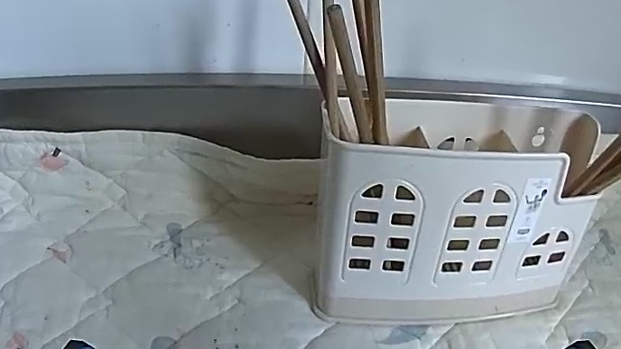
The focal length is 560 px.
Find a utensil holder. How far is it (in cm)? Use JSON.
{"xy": [461, 226], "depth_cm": 34.1}
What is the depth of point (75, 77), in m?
0.436
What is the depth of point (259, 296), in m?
0.396
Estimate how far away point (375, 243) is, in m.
0.348
